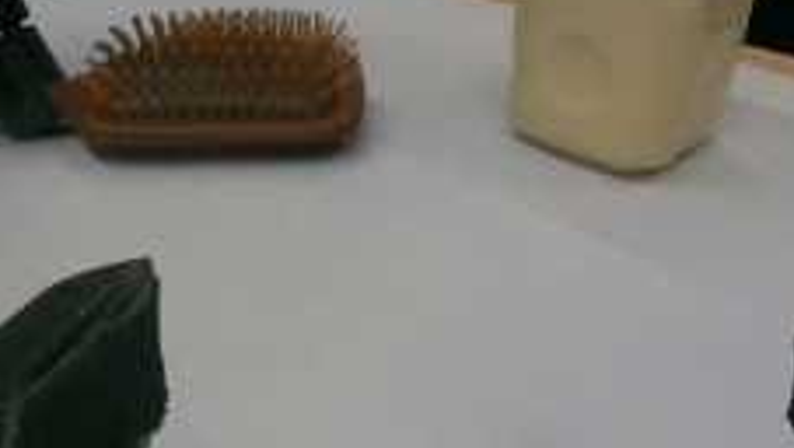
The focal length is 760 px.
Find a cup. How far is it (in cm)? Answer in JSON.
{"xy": [641, 8], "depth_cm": 28.5}
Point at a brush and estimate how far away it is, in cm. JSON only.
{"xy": [211, 85], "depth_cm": 32.9}
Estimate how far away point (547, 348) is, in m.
0.238
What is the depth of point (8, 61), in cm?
32.8
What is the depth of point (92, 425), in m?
0.076
